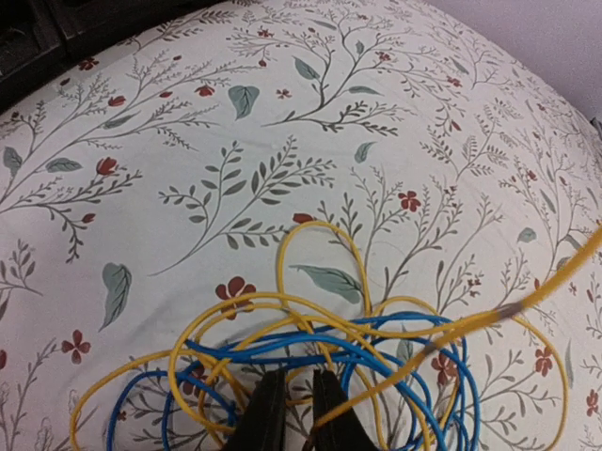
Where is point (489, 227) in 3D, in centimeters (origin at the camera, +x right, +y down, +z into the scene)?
(11.6, 0.4, 17.1)

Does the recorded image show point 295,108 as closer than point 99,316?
No

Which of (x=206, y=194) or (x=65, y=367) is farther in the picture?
(x=206, y=194)

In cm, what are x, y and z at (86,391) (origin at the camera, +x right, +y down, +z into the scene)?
(-7.8, 6.3, 8.9)

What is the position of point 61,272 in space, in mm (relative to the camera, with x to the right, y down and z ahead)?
(-100, 21, 109)

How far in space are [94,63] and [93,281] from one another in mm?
167

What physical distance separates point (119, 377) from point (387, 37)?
1.134ft

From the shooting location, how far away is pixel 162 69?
0.186 m

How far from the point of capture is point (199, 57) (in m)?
0.200

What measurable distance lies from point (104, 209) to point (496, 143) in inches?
10.82

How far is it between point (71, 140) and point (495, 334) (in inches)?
9.73

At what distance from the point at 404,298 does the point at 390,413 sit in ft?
0.170

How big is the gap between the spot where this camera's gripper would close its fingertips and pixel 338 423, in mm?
32

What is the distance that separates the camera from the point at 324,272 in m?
0.135

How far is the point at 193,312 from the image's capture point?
0.377ft

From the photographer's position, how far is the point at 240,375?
0.106 meters

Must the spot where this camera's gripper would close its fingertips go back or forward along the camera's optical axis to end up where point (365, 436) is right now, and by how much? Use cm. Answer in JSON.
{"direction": "back", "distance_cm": 3.5}

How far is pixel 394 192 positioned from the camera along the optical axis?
0.552 feet

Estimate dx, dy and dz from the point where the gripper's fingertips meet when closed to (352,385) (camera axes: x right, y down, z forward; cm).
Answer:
(2.1, 1.2, 1.8)

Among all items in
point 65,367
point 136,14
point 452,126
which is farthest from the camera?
point 452,126

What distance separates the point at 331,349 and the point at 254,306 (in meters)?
0.034

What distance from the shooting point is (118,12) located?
0.538 ft

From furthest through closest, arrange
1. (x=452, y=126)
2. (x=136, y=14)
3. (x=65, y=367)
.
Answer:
(x=452, y=126), (x=136, y=14), (x=65, y=367)

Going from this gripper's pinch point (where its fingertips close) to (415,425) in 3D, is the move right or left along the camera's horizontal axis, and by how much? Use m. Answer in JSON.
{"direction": "right", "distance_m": 0.047}

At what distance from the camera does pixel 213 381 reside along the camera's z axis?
4.02 inches

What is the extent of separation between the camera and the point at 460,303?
0.460 feet
